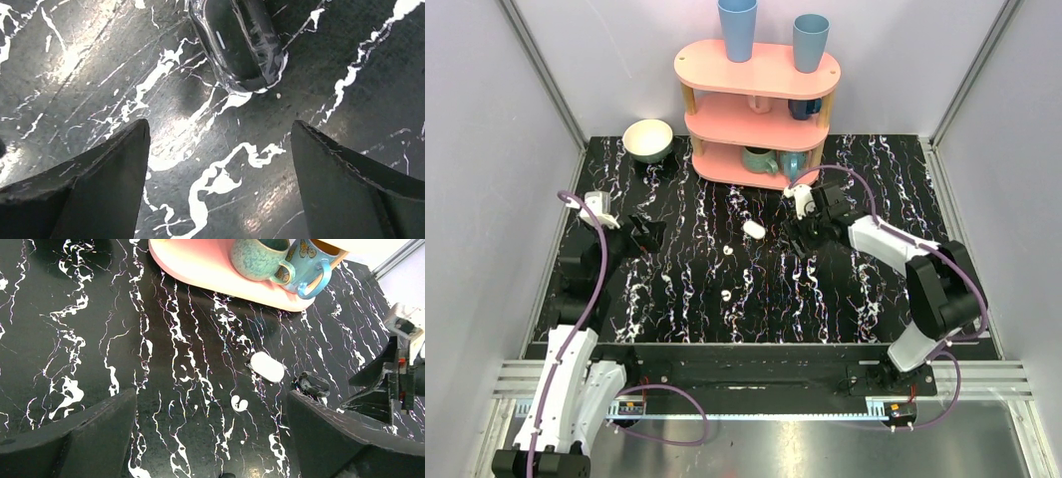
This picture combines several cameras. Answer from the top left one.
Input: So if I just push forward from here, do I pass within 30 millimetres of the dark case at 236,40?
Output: Yes.
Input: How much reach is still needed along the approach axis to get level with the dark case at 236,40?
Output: 43 millimetres.
